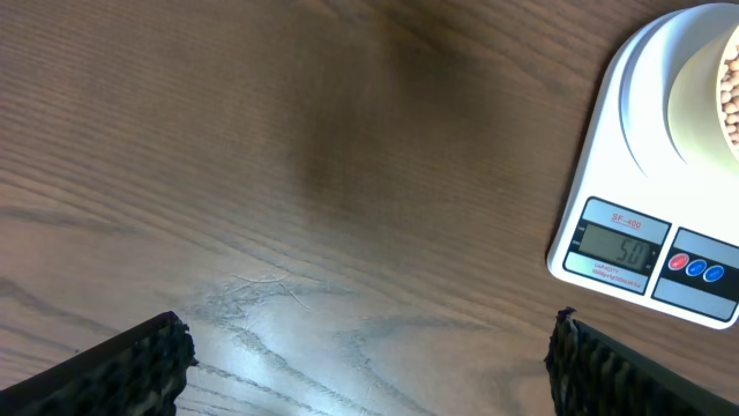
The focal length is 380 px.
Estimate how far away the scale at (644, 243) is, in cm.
27.3
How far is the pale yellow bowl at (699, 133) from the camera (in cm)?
23.8
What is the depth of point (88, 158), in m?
0.244
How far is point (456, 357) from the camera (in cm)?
26.8
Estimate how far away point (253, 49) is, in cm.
25.7
